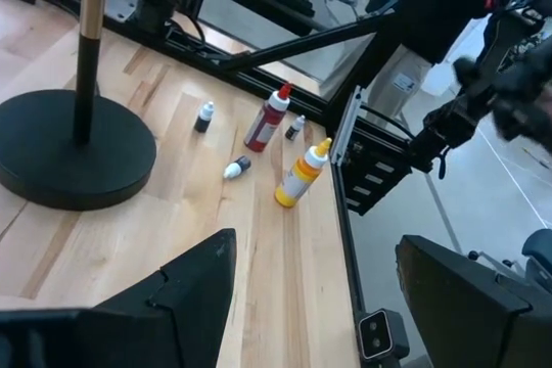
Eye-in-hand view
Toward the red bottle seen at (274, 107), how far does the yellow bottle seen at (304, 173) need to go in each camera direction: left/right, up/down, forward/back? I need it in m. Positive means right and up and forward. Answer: [-0.040, 0.093, 0.035]
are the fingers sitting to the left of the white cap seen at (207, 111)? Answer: no
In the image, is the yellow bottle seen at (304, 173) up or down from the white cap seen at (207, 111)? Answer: down
